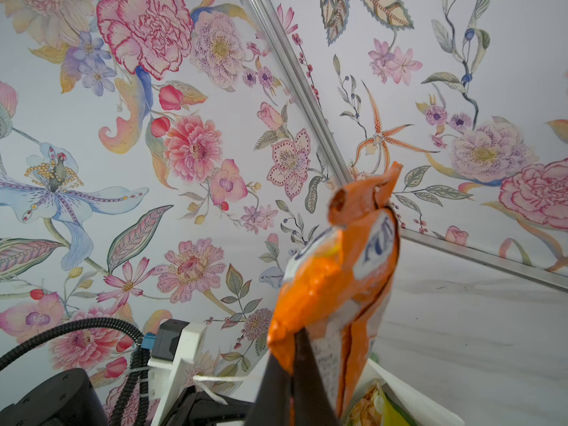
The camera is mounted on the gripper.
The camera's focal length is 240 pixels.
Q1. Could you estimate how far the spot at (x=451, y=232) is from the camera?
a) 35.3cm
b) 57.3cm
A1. b

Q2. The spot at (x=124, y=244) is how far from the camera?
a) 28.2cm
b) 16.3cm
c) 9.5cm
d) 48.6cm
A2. d

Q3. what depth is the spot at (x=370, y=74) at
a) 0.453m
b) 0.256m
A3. a

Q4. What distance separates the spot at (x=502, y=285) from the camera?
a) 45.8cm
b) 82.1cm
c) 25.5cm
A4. a

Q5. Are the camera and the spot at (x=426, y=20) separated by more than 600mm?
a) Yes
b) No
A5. b

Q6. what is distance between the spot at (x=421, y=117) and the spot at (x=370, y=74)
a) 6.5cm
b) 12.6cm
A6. b

